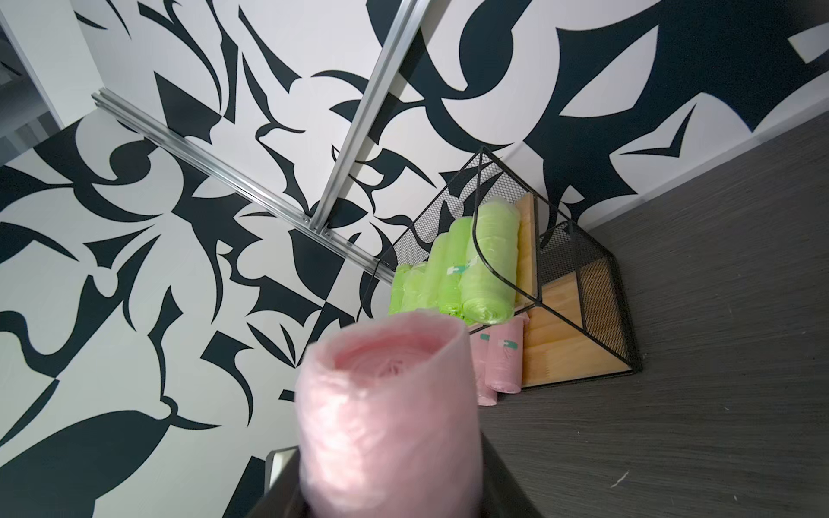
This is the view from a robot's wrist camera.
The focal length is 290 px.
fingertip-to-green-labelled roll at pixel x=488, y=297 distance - 20.2 centimeters
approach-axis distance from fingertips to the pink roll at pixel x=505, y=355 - 27.1 centimeters
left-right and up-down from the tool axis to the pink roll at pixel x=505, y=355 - 15.8 centimeters right, then 22.5 centimeters down
